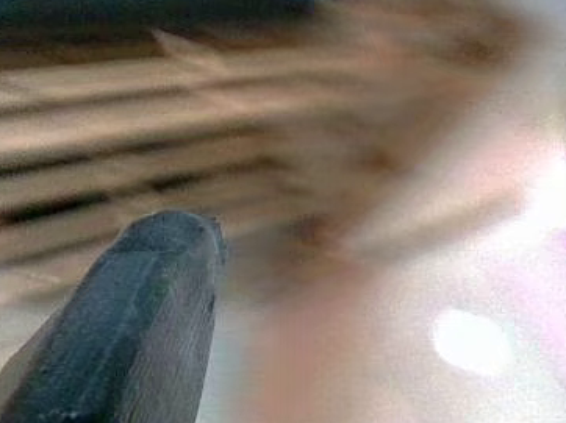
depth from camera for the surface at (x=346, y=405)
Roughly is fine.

82 centimeters

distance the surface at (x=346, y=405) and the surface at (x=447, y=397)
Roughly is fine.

15 centimeters

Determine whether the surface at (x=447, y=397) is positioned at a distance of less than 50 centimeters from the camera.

no

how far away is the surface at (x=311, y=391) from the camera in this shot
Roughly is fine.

82 centimeters

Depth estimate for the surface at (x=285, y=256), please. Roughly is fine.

87 centimeters

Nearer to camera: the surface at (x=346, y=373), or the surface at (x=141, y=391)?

the surface at (x=141, y=391)

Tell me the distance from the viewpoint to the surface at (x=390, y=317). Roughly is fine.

89 centimeters

